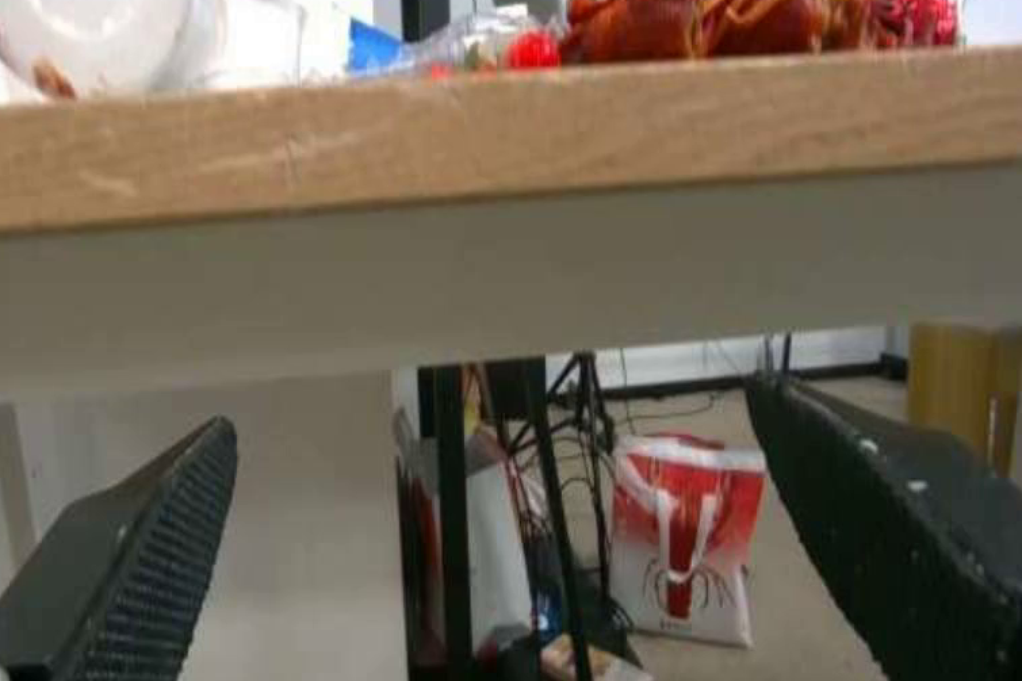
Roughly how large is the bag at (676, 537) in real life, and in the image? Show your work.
Actual span ≈ 26.7 cm
Edge pixels: (613, 532), (750, 543)
Apparent span = √((750 - 613)² + (543 - 532)²) = 137 px
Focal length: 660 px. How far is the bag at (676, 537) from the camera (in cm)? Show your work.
Depth = focal length · actual span / apparent span = 660 · 26.7 / 137 = 128.6 cm
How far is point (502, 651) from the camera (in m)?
1.235
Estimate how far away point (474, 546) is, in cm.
110.1
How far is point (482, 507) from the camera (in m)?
1.117
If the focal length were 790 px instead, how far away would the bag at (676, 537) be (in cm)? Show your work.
Depth = focal length · actual span / apparent span = 790 · 26.7 / 137 = 154.0 cm
